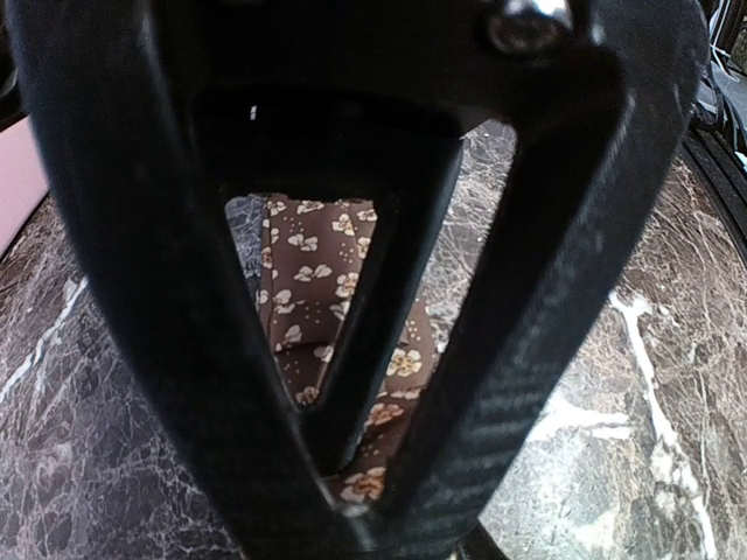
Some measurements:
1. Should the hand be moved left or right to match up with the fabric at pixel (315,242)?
left
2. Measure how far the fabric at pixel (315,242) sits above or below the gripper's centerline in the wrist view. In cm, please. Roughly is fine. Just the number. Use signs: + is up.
4
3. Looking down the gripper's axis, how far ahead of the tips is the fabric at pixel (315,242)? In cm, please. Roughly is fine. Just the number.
7
